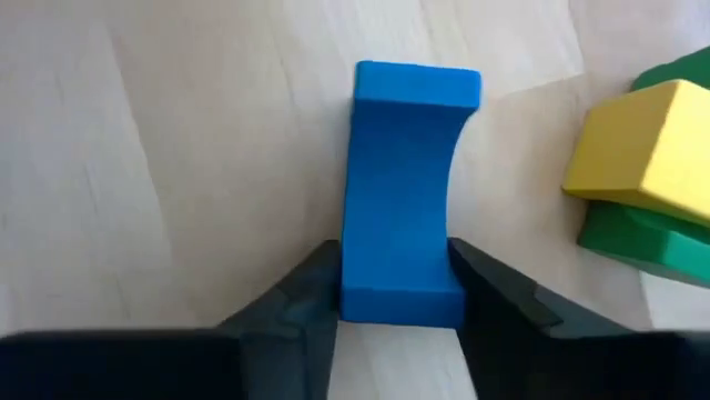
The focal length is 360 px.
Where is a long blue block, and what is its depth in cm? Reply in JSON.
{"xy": [415, 101], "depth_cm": 8.2}
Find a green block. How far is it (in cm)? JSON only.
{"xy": [657, 242], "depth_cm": 8.8}
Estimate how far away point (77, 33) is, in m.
0.102
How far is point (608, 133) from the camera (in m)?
0.101
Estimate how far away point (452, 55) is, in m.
0.110
